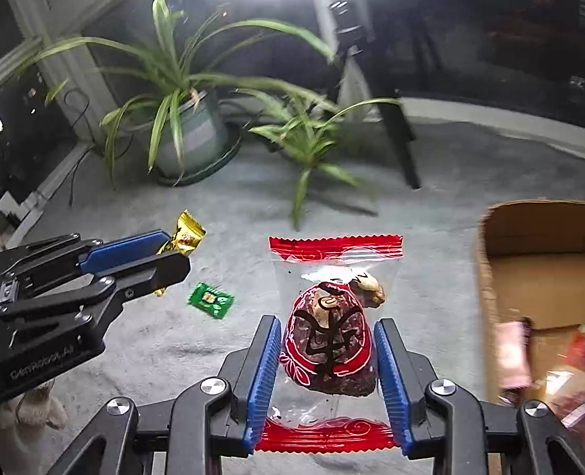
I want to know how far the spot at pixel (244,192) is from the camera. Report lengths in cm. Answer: 40.5 cm
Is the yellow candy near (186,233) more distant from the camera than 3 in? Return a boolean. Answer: True
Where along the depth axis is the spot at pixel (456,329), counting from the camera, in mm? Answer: 223 mm
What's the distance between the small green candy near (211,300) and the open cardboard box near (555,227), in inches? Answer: 12.9 in
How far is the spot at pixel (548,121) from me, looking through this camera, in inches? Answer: 12.5 in
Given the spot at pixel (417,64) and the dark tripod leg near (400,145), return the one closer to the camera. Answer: The dark tripod leg near (400,145)
